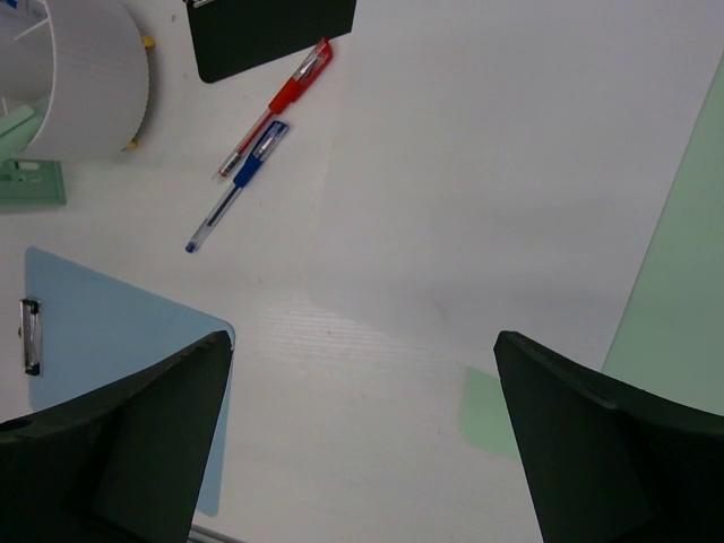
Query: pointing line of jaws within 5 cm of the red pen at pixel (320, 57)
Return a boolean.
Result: True
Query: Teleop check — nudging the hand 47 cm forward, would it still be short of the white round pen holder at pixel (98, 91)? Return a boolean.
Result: False
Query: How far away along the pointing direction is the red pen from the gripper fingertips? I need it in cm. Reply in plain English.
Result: 24.5 cm or so.
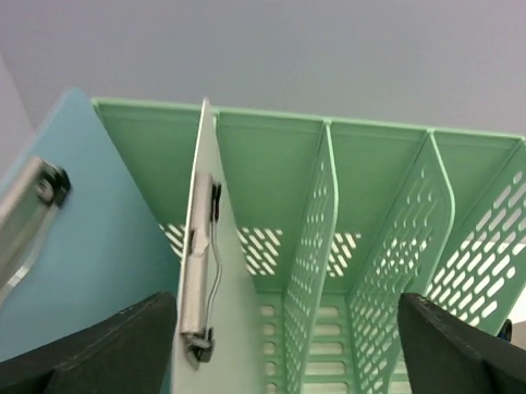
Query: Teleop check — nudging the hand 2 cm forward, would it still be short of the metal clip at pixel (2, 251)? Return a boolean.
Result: True
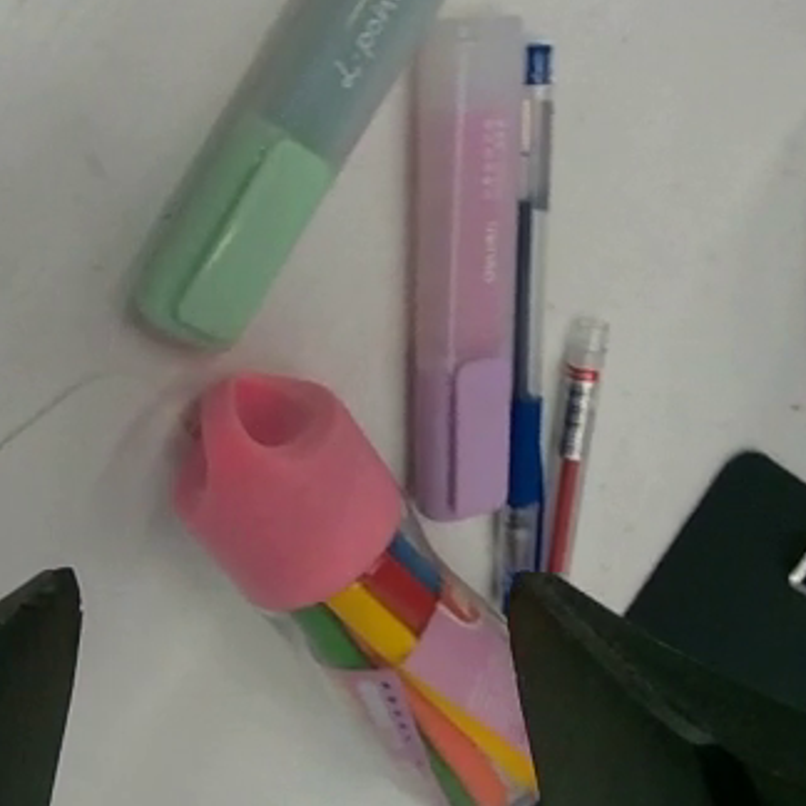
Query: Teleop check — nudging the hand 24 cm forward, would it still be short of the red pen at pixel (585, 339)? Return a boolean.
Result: False
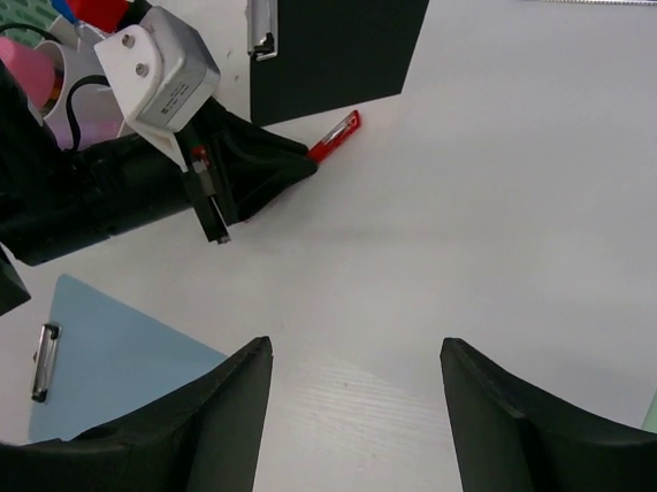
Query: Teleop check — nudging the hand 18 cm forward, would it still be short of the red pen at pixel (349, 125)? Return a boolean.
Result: True
